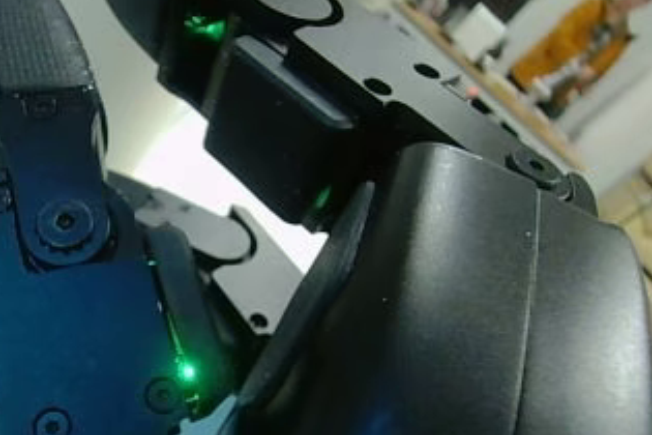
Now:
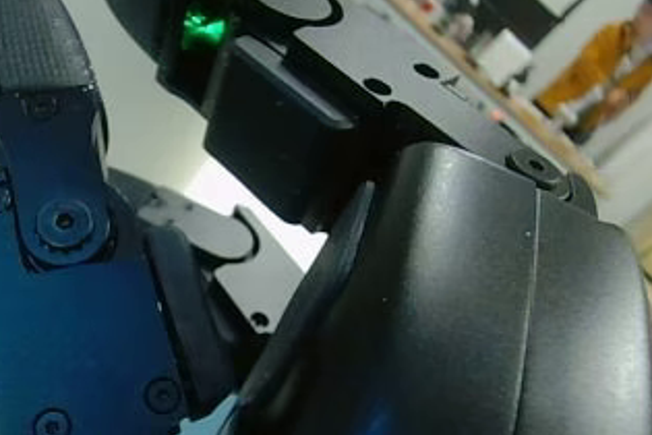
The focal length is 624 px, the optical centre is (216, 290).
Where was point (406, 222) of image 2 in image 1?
on the gripper
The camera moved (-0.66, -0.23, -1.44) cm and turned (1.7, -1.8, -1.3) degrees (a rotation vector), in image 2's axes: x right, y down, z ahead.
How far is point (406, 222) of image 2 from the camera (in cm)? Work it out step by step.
In image 1: it moves with the camera, so can't triangulate
Depth by eye ≈ 6.5 cm
